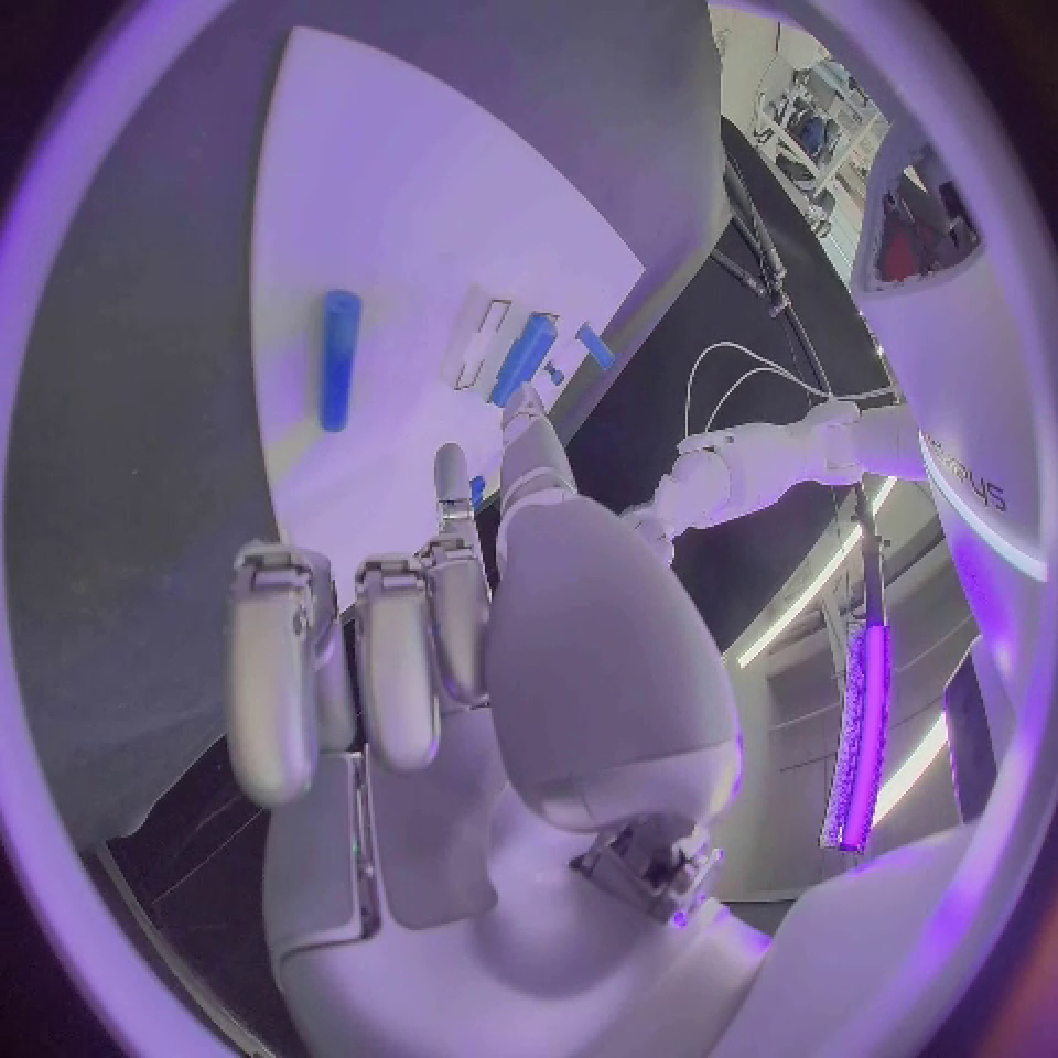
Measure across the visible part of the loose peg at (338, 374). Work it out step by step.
True size ≈ 4.8 cm
Edges: (335, 431), (343, 292)
Size in the image = √((343 − 335)² + (431 − 292)²) = 139 px
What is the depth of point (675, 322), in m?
0.593
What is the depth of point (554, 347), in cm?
26.0
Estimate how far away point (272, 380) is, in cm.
8.4
